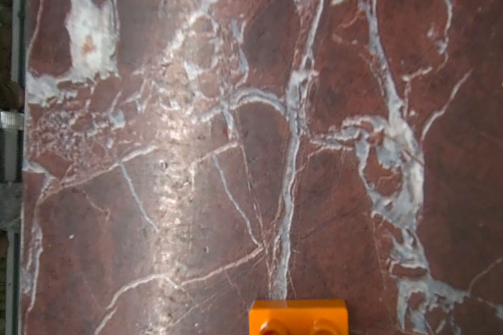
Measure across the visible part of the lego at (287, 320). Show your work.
Actual size ~ 3.2 cm
Endpoints: (249, 320), (348, 320)
Size in the image = 348 - 249 = 99 px
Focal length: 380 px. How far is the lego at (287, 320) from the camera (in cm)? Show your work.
Distance from the camera = focal length * actual size / size in the image = 380 * 3.2 / 99 = 12.3 cm
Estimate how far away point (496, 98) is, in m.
0.120
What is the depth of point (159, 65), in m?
0.126
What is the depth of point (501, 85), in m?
0.119
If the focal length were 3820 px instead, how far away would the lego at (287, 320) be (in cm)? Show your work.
Distance from the camera = focal length * actual size / size in the image = 3820 * 3.2 / 99 = 123.5 cm
